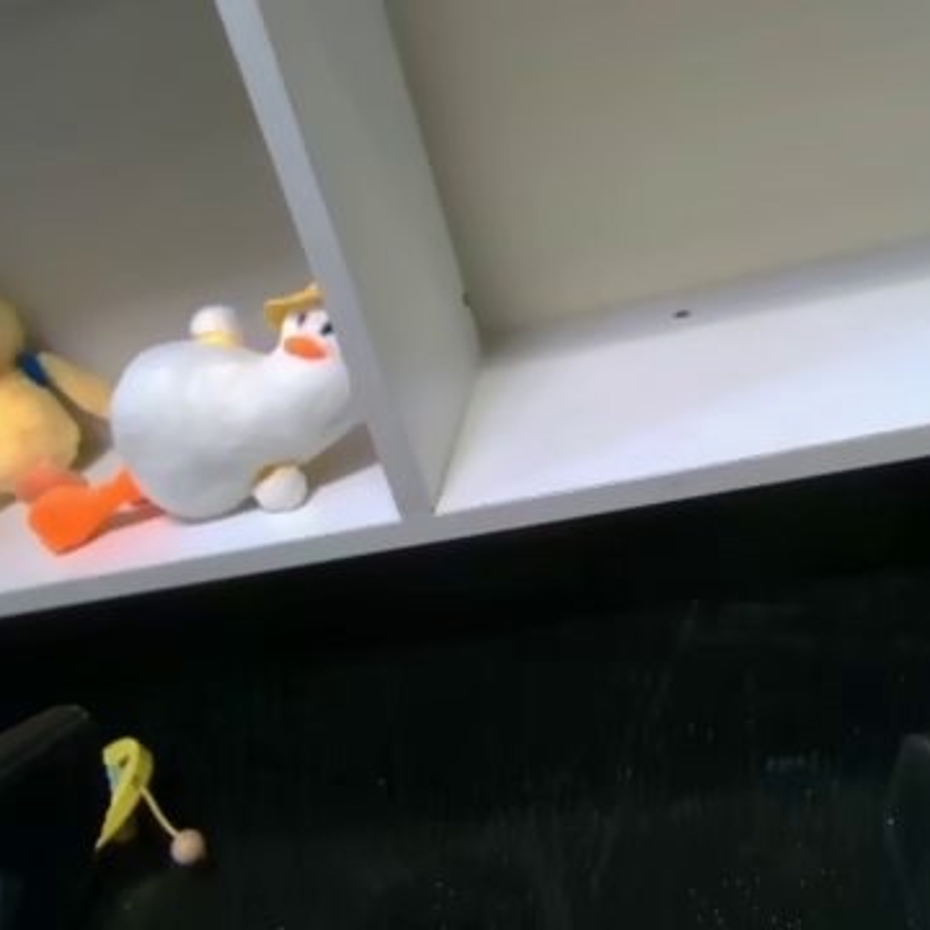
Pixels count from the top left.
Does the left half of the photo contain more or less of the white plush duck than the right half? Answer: more
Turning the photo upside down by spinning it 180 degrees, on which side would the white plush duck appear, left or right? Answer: right
